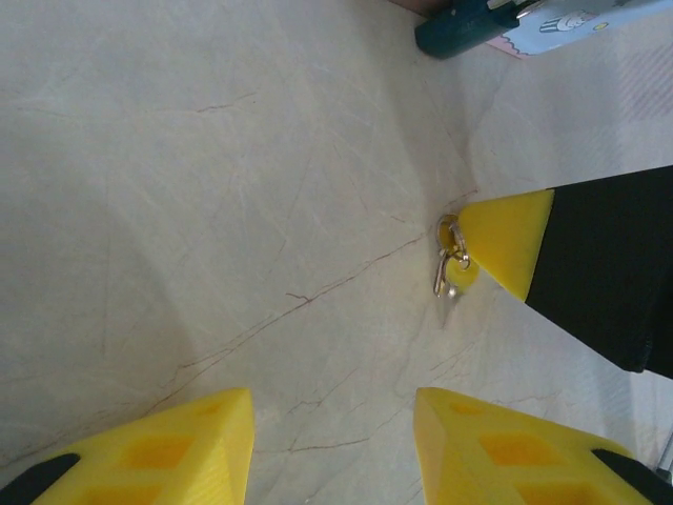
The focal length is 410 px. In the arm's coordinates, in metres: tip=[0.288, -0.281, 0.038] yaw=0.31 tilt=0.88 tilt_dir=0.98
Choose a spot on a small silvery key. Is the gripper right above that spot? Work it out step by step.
Small silvery key: pixel (439, 278)
Spot straight below the gripper: (282, 392)
Gap right in the image ≈ 0.069 m
Gap up in the image ≈ 0.028 m
Image right, in the arm's axes = (cos(yaw), sin(yaw)) = (cos(0.31), sin(0.31)) = (0.952, 0.305)
Image up, in the arm's axes = (-sin(yaw), cos(yaw)) = (-0.305, 0.952)
Move = gap right × image right + gap up × image up = 0.069 × (0.952, 0.305) + 0.028 × (-0.305, 0.952) = (0.057, 0.048) m
Goal = tip + move = (0.288, -0.281) + (0.057, 0.048) = (0.345, -0.233) m
Length of the move = √(0.057² + 0.048²) = 0.075 m
Lined up (within 0.02 m)? 0.075 ≥ 0.02, so no
